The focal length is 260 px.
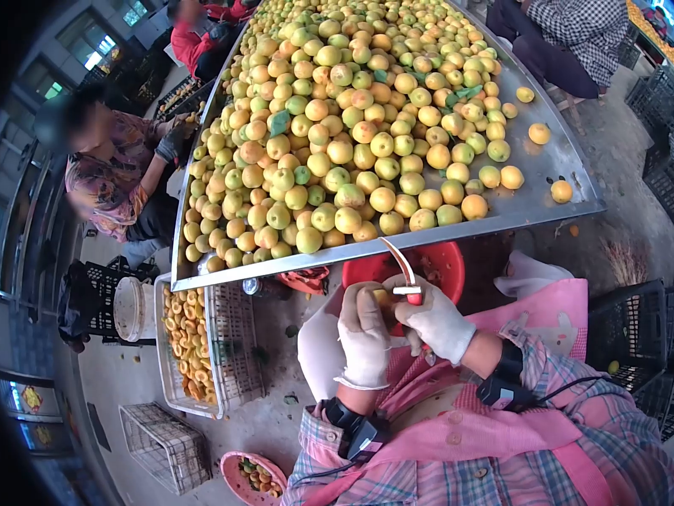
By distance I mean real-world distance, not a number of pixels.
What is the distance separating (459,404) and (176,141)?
1002 millimetres

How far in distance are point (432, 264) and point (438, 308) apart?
1.838 feet

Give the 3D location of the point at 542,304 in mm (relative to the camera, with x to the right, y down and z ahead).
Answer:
(366, 93, 350)

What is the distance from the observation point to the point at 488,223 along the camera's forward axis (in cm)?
39.0

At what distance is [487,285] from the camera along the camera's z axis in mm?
771

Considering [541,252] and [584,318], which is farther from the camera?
[541,252]

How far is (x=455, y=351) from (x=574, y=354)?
0.275 meters

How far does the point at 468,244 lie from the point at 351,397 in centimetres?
70.3

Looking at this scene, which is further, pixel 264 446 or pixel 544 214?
pixel 264 446

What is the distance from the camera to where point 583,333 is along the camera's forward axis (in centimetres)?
27.8

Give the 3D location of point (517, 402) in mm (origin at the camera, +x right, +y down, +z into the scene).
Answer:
(204, 177, 207)

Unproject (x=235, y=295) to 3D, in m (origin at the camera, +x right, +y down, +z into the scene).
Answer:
(-0.387, 0.158, 0.922)

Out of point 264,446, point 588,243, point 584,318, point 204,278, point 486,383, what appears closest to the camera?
point 486,383

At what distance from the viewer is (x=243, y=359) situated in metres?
0.847

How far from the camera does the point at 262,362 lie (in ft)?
3.031

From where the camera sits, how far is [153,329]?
0.873m

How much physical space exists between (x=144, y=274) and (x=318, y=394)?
1433mm

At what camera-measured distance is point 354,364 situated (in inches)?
11.64

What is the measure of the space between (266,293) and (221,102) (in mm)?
736

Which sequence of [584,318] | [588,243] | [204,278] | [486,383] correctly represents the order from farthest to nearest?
[588,243] > [204,278] > [584,318] > [486,383]

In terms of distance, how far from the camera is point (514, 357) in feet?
0.776

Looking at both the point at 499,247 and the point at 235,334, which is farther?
the point at 235,334

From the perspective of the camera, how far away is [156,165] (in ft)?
2.209
